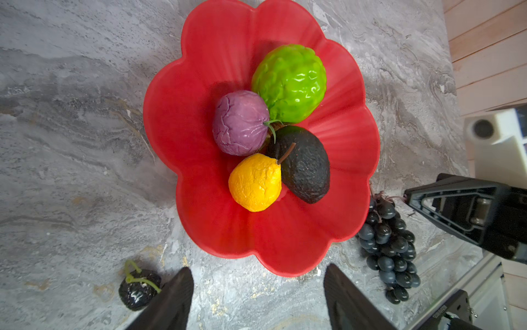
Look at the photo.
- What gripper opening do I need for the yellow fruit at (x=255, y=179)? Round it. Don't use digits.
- Five centimetres.
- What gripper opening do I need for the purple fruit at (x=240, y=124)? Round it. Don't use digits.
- Five centimetres.
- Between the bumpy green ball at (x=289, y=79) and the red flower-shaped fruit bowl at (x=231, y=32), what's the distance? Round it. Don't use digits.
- Seven centimetres.
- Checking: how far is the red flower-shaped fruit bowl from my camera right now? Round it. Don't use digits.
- Eighteen centimetres.
